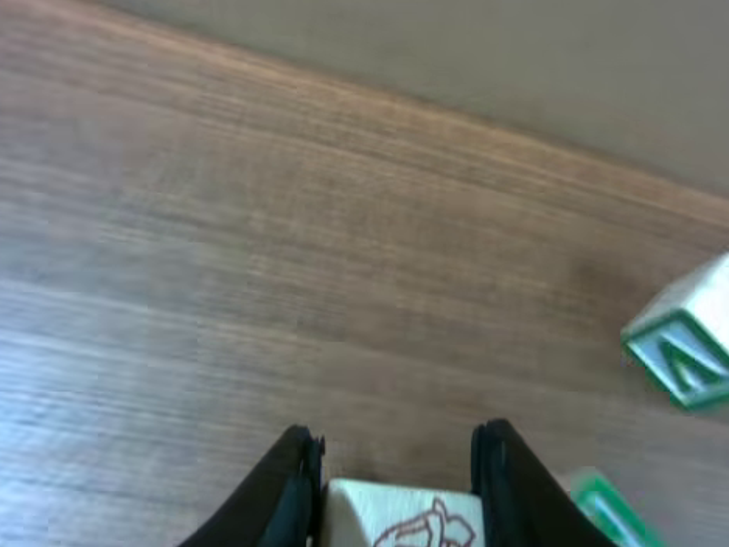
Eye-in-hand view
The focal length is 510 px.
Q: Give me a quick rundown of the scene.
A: Two dark gripper fingers at the bottom edge are around a pale block with a reddish-brown drawing on it. Two more blocks with green trim are to the right, one only partly visible, on a brown wood-grain surface. There's a plain greyish area beyond the surface's edge at the top.
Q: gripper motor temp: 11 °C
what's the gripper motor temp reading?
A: The gripper motor is at 11 °C.
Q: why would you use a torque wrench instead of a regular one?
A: It lets you tighten a bolt to a set torque so you don't over- or under-tighten it.
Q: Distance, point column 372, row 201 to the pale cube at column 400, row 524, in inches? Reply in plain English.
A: Straight line: 4.0 in.
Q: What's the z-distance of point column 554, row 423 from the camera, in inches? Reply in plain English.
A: Its depth is about 5.5 in.
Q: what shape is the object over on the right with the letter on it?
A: a cube
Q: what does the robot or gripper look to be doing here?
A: picking up or placing a toy block
